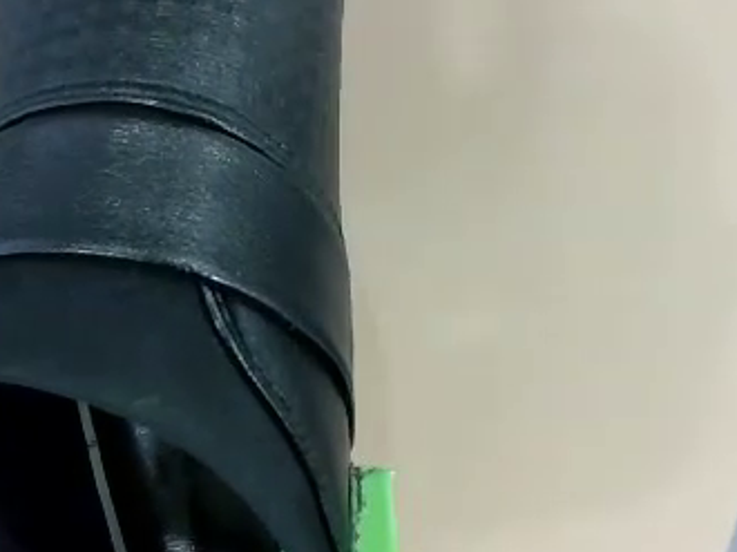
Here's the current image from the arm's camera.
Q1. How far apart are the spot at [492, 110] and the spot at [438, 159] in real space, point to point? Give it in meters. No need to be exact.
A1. 0.03m.

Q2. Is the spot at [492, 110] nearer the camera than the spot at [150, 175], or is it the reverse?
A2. The spot at [150, 175].

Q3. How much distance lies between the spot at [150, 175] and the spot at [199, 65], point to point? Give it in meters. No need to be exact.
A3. 0.02m.

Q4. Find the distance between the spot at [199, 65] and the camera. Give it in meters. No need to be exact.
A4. 0.12m.

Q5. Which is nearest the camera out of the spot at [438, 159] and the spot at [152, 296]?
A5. The spot at [152, 296].

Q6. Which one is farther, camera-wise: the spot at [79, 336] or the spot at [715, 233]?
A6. The spot at [715, 233].

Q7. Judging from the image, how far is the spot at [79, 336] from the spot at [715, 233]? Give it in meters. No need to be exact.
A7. 0.34m.

